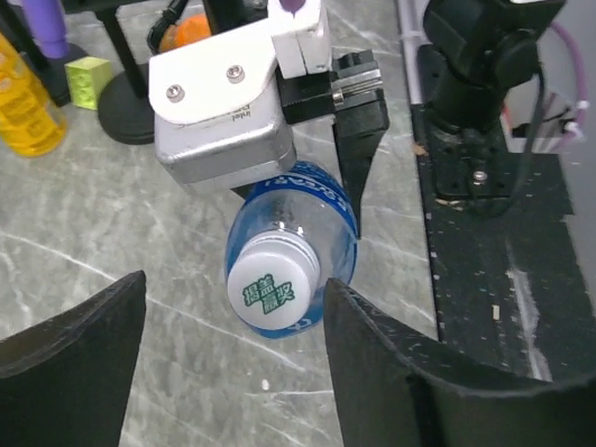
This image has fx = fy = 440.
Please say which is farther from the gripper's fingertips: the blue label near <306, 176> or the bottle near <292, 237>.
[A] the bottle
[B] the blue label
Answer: B
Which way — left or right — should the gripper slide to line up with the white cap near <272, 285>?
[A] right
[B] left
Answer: A
